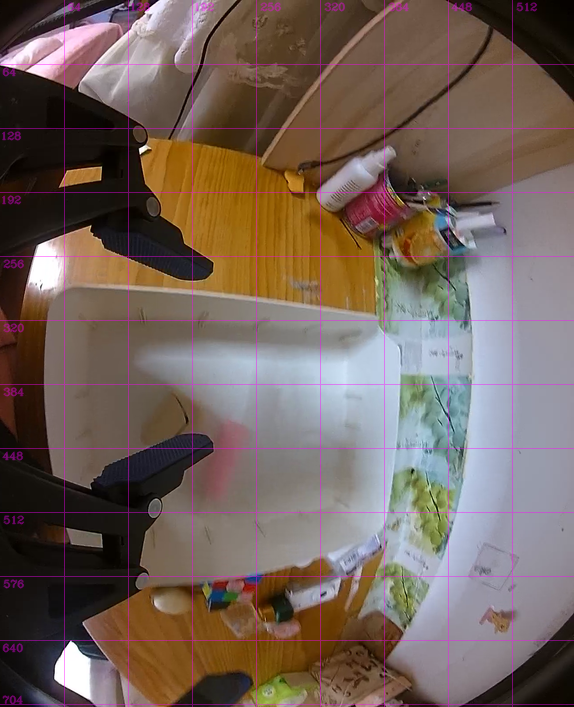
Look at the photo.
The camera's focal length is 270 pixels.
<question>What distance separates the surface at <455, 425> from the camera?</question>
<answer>32.8 centimeters.</answer>
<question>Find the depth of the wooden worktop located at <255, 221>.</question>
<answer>29.4 centimeters.</answer>
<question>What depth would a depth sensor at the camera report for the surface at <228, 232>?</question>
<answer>28.1 centimeters.</answer>
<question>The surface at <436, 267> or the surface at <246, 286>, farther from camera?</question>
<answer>The surface at <436, 267>.</answer>
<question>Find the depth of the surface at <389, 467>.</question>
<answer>25.5 centimeters.</answer>
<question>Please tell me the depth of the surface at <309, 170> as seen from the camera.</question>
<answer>30.5 centimeters.</answer>
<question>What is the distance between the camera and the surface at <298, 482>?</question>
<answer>29.9 centimeters.</answer>
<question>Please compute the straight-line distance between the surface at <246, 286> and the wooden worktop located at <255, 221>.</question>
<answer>8.4 centimeters.</answer>
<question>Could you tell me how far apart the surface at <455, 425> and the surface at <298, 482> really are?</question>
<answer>24.1 centimeters.</answer>
